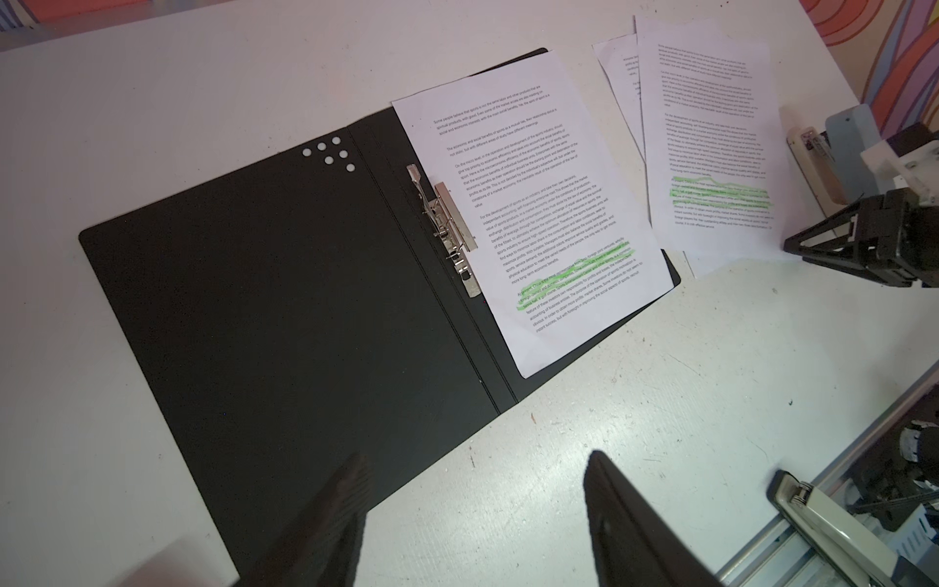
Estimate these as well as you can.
With x increasing rightward, is the step dx from the image centre to the folder positive? No
Within the frame, could more equal-width items be lined up side by side to the right of the folder than to its left? Yes
If the image were displayed upside down on a monitor, which of the metal spine clip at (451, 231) or the folder would a viewer see further down the screen? The metal spine clip
